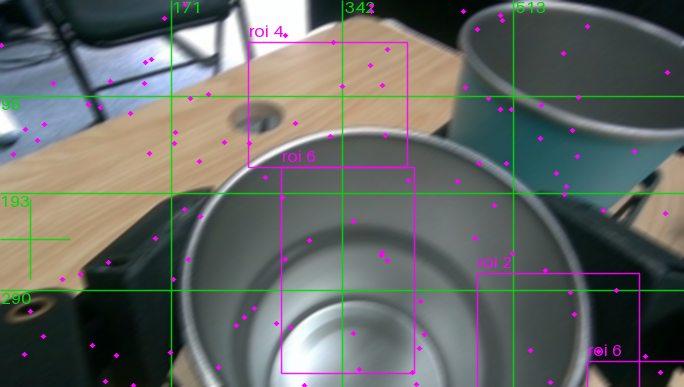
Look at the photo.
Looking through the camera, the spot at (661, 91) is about 14.6 cm away.
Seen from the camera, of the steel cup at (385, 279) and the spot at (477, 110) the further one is the spot at (477, 110).
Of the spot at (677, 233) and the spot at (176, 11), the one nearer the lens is the spot at (677, 233).
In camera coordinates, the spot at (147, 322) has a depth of 6.6 cm.
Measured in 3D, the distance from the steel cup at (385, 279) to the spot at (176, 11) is 97.7 cm.
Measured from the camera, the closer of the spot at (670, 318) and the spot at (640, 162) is the spot at (670, 318).
